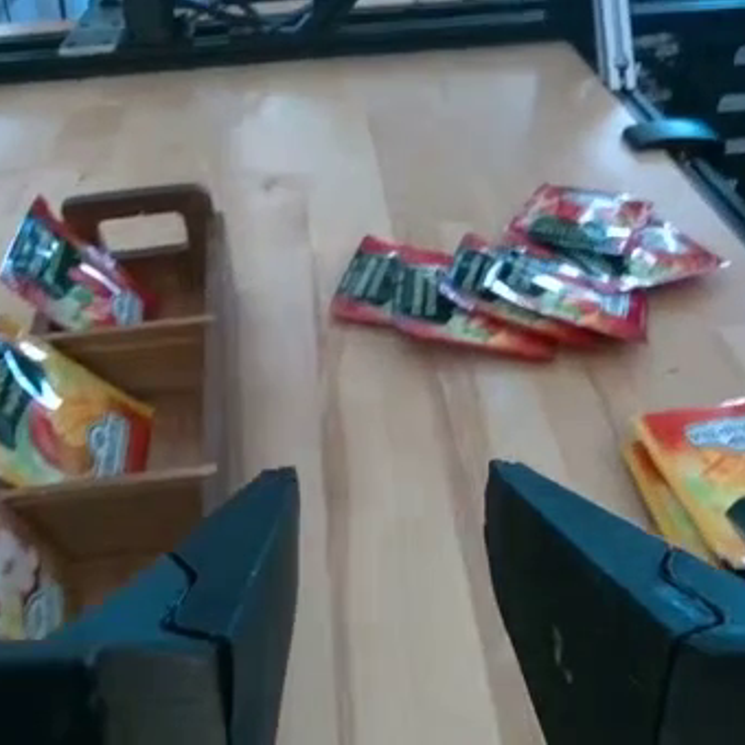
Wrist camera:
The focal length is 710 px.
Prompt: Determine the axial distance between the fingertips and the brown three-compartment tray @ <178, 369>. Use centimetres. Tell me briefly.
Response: Something like 17.5 cm.

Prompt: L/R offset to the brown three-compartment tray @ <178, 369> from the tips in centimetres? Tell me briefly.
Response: About 6.8 cm to the left.

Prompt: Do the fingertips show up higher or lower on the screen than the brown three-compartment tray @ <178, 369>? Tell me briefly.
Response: In the frame, the fingertips appear lower than the brown three-compartment tray @ <178, 369>.

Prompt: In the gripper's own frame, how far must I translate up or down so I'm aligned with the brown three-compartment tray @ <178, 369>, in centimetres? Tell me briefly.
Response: Move 4.8 cm down.

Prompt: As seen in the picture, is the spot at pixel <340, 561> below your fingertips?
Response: Yes.

